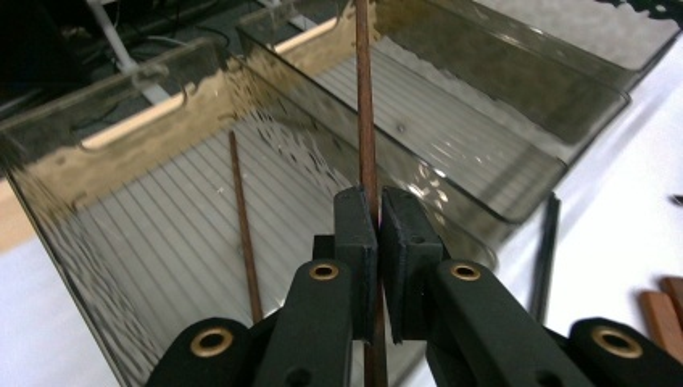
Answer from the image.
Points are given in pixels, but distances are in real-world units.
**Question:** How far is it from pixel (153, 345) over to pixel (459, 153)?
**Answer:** 26.6 cm.

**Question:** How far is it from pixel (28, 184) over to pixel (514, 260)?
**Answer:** 31.5 cm.

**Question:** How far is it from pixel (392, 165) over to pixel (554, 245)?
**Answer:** 14.2 cm.

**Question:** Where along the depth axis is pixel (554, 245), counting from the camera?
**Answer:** 25.5 cm.

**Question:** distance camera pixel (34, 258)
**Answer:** 24.2 cm.

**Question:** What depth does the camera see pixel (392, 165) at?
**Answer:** 21.9 cm.

